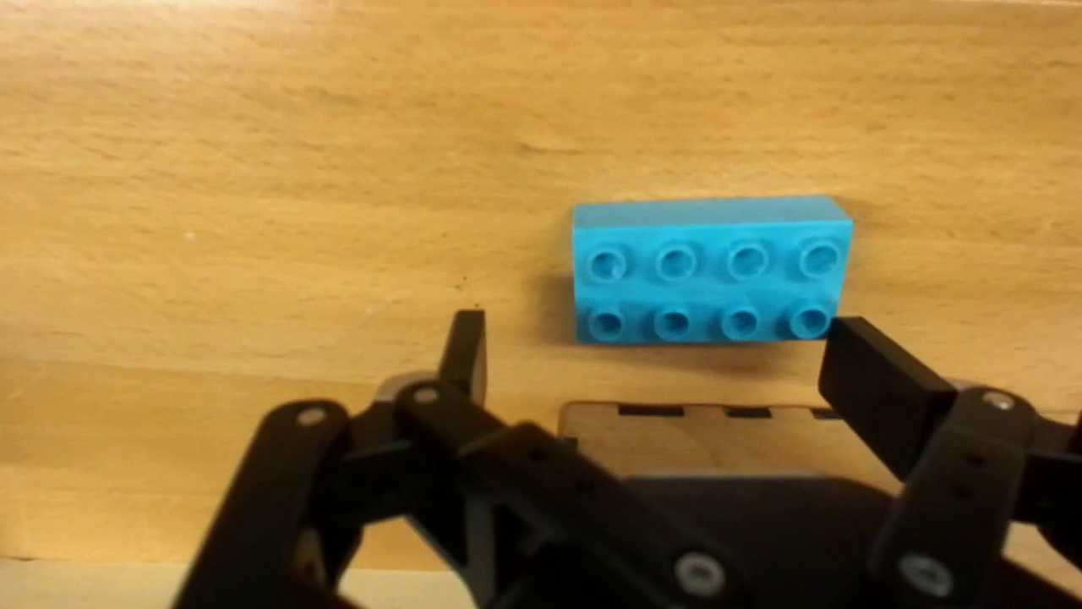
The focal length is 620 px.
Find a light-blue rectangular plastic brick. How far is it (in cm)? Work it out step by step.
Pixel: (710, 287)
Edge pixels: (573, 275), (844, 267)
Size in pixels = sqrt((844 - 573)^2 + (275 - 267)^2) = 271 px
Actual size: about 6.5 cm
Depth = focal length * actual size / size in pixels = 620 * 6.5 / 271 = 14.9 cm
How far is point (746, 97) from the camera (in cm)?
15.1
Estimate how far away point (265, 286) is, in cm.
18.6
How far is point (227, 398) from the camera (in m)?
0.207
